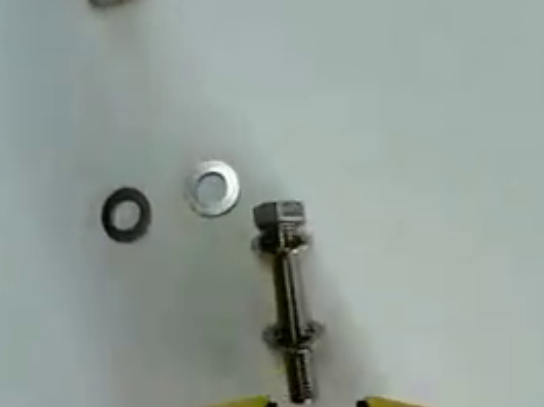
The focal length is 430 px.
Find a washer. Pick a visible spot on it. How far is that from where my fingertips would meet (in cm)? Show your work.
Where the fingertips would meet: pixel (329, 381), depth ≈ 12.8 cm
Washer: pixel (213, 168), depth ≈ 15.3 cm
Forward = object depth − fingertip depth = 15.3 − 12.8 = 2.5 cm
Right of the fingertips ≈ -4.0 cm
Down from the fingertips ≈ -6.9 cm
Total distance = √(forward² + right² + down²) = √(2.5² + (-4.0)² + (-6.9)²) = 8.4 cm
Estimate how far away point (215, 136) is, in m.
0.157
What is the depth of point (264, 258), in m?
0.145
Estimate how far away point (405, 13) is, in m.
0.172
